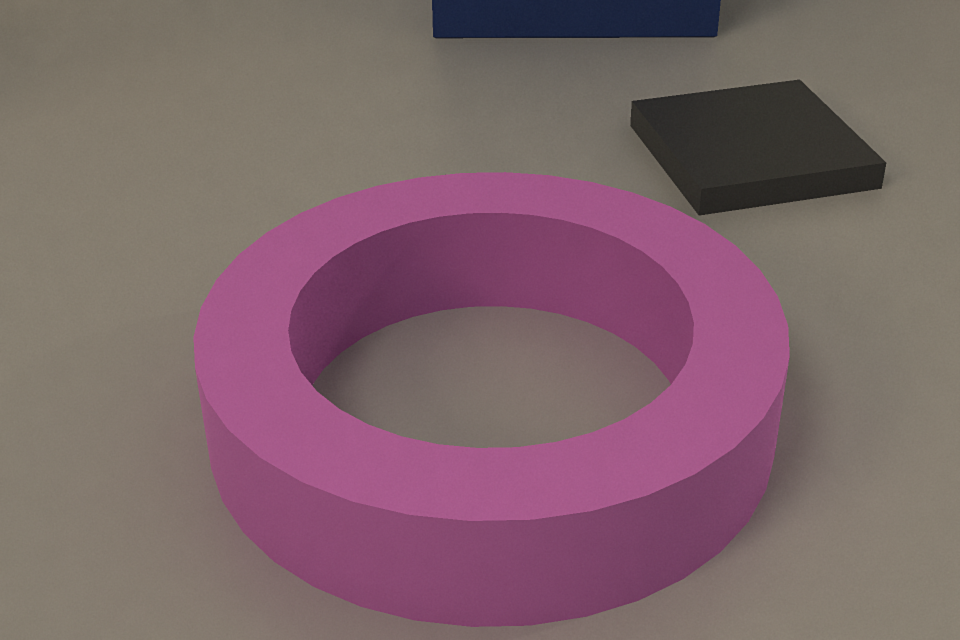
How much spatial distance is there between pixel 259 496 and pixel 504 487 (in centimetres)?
4.4

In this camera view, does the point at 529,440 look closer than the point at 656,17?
Yes

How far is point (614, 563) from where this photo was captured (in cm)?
22.6

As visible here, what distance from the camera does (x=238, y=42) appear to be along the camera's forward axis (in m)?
0.42

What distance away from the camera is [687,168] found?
340 mm

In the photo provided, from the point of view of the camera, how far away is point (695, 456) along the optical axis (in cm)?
22.7

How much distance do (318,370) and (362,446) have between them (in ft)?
0.19

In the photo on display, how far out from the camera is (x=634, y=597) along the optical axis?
9.15 inches

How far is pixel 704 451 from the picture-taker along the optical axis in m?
0.23

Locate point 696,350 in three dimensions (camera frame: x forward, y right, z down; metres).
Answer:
(0.251, 0.039, 0.006)

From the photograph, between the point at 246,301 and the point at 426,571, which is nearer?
the point at 426,571

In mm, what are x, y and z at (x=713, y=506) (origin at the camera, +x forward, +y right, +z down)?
(233, 39, 31)

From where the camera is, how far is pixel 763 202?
0.34m

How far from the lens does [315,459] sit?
0.745 feet

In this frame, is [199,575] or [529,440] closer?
[199,575]

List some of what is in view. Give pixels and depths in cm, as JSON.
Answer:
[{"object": "tile", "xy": [755, 146], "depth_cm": 34.9}]

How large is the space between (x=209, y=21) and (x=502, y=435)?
222 millimetres
